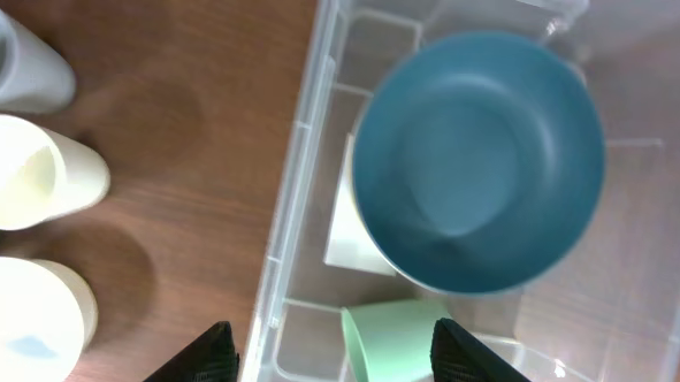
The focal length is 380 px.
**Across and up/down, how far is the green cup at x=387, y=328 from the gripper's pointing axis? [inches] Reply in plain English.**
To center the green cup at x=387, y=328 on the tool axis, the gripper moves 1.6 in to the right and 5.9 in down.

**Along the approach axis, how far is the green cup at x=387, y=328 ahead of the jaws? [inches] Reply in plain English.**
Counting only the direction the gripper points, the green cup at x=387, y=328 is ahead of the jaw tips by 6.3 in.

